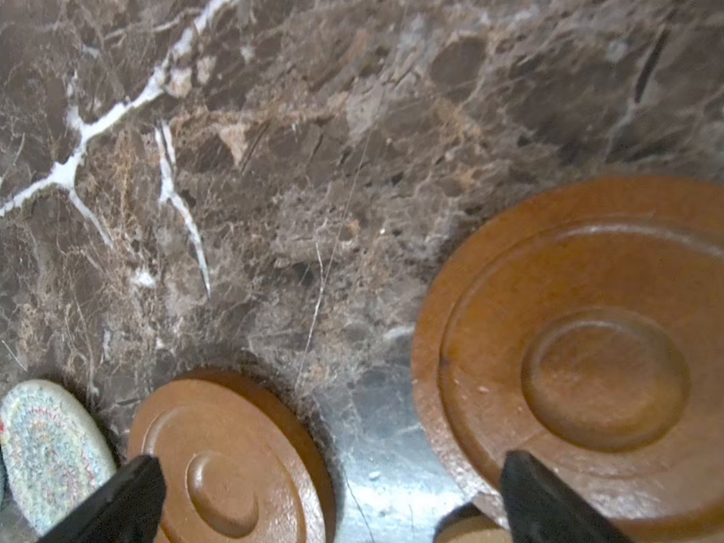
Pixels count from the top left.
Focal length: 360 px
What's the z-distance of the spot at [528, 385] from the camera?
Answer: 4.6 inches
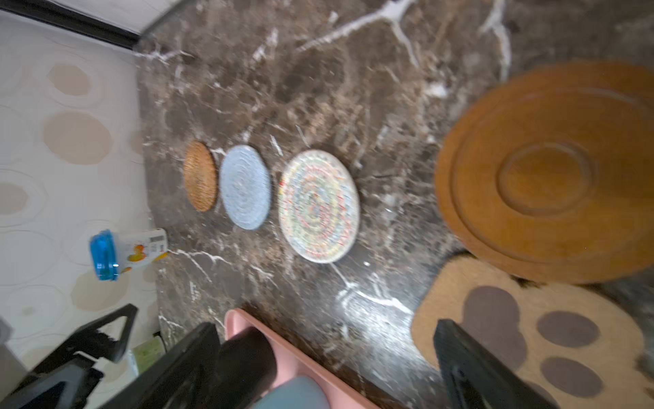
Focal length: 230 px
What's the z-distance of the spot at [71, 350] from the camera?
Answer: 11.3 inches
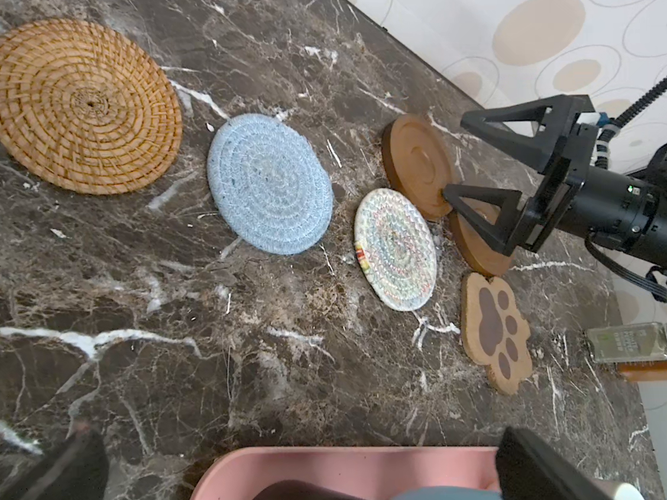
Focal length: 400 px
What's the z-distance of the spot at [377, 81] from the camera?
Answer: 16.9 inches
